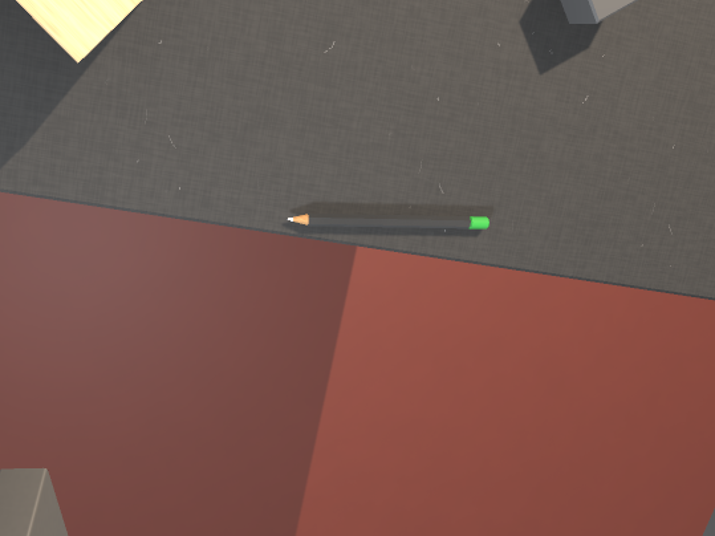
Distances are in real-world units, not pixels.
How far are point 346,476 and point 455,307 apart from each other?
1.104 feet

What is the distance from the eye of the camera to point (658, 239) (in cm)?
57.1

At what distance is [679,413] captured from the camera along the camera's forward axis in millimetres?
1665

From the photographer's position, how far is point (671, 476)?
1.70 metres

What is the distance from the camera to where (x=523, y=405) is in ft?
5.15

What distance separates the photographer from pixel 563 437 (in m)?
1.61

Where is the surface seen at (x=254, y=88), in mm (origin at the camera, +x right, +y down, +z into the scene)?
(-55, -95, 478)

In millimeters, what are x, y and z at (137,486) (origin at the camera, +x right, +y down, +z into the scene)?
(-348, 344, 1408)

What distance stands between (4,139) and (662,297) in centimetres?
134.8

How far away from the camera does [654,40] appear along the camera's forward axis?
53.6 centimetres

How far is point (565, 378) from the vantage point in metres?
1.58

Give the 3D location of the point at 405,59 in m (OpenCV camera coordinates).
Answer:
(0.026, -0.114, 0.497)

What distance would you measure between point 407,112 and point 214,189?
4.56 inches

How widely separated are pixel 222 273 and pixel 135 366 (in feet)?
0.64

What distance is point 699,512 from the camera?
1736 millimetres

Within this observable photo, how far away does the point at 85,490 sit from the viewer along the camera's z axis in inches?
54.56
